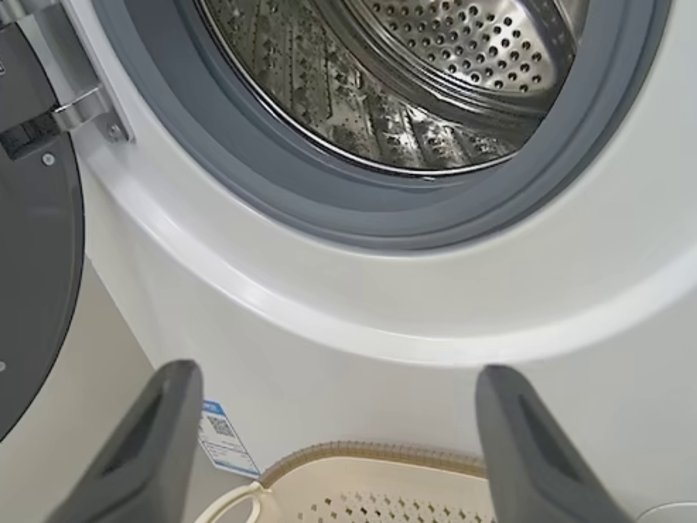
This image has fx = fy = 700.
Checking pixel <607, 61> against pixel <0, 103>, the farther from the camera turns out to be pixel <0, 103>.
Seen from the camera, pixel <588, 96> lies at a depth of three hundred thirteen millimetres.
Relative to the camera, pixel <444, 115> is deeper than pixel <453, 252> by three hundred four millimetres.
